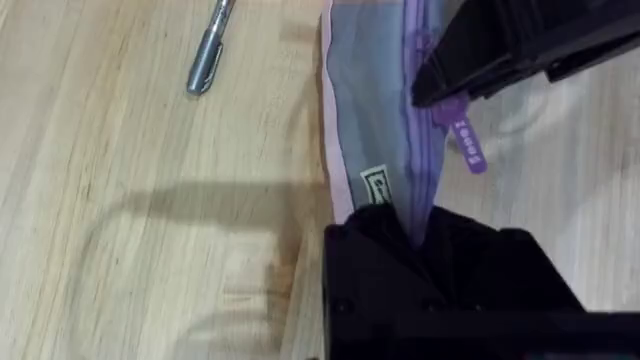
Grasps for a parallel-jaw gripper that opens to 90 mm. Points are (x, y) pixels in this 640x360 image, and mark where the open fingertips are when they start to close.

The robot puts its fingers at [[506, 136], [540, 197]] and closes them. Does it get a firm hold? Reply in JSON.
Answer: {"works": false, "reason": "misses"}

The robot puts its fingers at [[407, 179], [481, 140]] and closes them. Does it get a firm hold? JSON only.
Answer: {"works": true}

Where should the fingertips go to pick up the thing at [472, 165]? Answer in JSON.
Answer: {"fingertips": [[447, 128], [451, 206]]}

